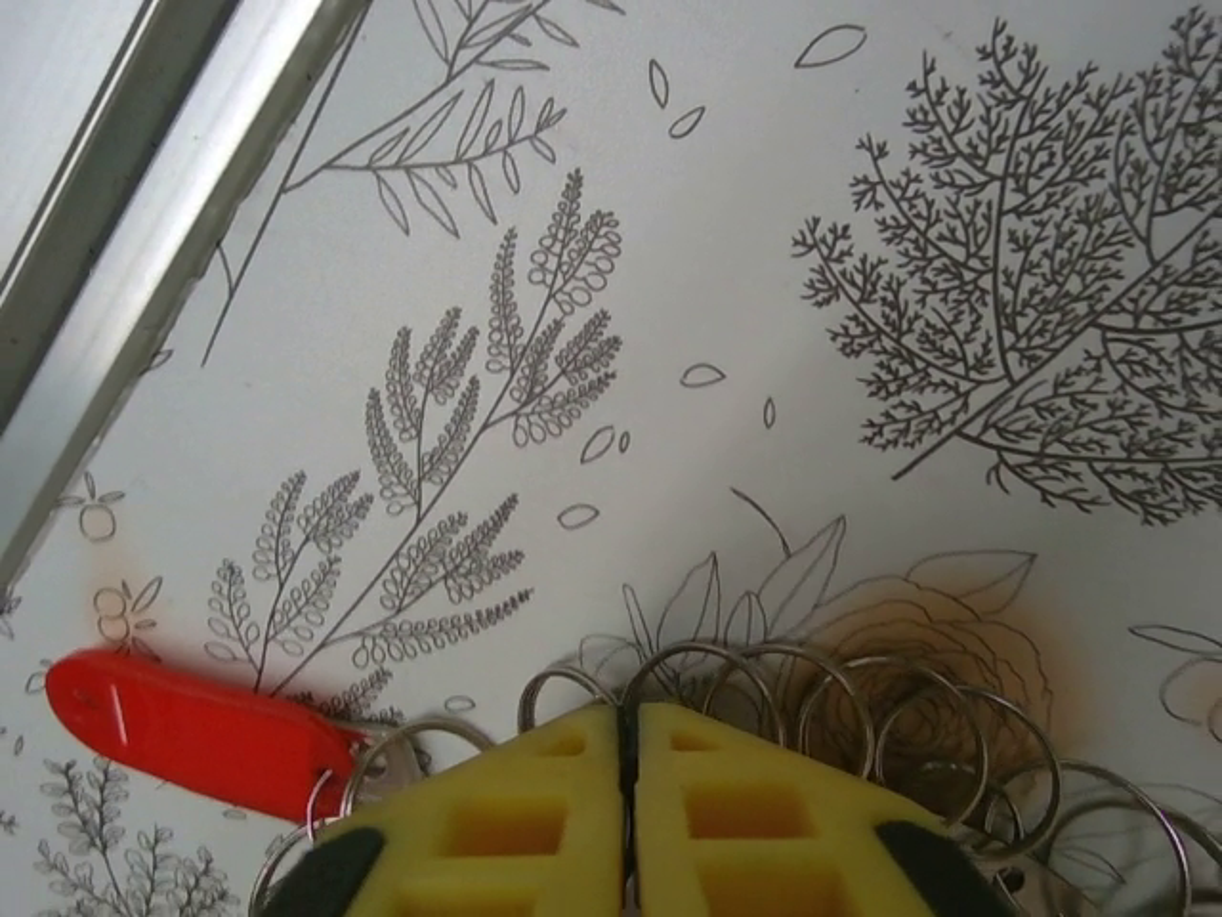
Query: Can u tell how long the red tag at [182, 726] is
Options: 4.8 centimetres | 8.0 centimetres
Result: 4.8 centimetres
